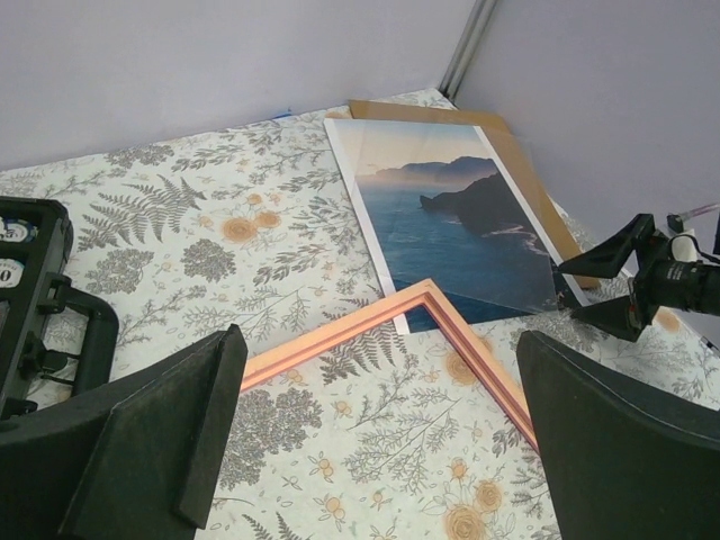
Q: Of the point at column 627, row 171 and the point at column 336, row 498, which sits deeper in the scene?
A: the point at column 627, row 171
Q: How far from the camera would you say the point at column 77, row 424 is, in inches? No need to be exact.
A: 3 in
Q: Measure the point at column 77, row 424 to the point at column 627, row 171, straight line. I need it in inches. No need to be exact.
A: 33 in
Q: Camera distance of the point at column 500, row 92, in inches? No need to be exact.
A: 35 in
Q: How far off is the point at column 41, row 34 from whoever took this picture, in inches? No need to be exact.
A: 19 in
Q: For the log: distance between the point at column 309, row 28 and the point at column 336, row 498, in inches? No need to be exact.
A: 23 in
